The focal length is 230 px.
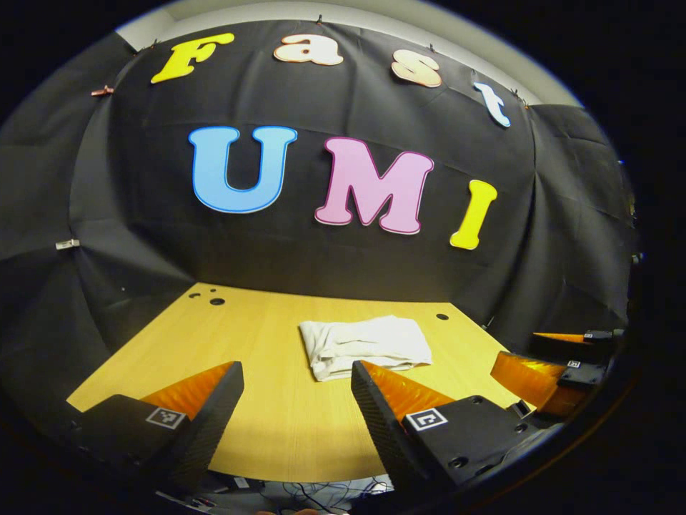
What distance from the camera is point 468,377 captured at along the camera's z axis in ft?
1.584

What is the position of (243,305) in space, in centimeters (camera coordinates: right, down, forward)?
(-33.6, 18.6, 71.0)

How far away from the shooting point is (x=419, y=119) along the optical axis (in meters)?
0.610

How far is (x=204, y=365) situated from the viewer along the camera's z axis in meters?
0.385

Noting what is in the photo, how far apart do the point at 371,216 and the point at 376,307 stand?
37.9 cm

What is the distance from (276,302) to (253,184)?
46.4 centimetres

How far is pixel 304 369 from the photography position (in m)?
0.465

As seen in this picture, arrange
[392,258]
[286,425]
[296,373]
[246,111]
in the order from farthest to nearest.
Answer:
[392,258] > [246,111] > [296,373] > [286,425]

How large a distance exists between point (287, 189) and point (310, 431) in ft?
2.297

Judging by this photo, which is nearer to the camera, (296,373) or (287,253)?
(296,373)

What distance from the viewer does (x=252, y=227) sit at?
687 mm

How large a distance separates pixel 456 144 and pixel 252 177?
72.3 centimetres

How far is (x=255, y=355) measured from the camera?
472 mm

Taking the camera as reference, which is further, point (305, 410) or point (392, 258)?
point (392, 258)

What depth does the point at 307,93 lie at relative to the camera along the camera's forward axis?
545mm

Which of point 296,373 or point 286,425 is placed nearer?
point 286,425

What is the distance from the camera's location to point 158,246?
2.126ft

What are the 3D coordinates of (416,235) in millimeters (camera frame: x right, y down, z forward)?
(265, -87, 782)

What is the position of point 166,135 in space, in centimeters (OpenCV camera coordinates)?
(-55.4, -48.0, 48.5)

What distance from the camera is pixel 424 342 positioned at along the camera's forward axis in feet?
1.949

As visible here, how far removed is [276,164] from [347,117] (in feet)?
0.948

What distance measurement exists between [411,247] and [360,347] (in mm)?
452

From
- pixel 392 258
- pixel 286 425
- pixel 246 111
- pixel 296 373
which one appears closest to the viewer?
pixel 286 425
